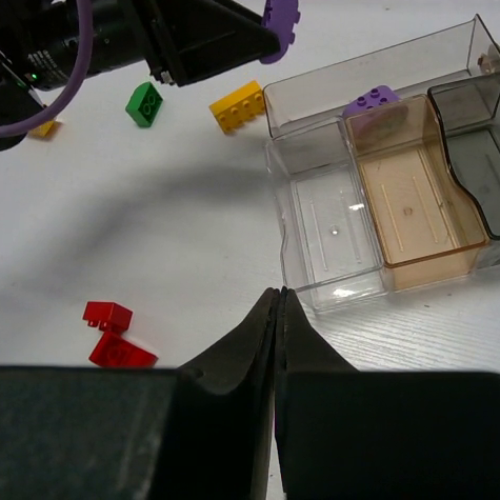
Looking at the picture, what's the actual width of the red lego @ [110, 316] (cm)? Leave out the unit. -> 2.9
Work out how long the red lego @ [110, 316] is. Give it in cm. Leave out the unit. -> 4.2
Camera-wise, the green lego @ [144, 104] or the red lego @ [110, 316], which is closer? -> red lego
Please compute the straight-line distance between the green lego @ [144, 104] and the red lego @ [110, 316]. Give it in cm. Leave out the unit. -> 28.3
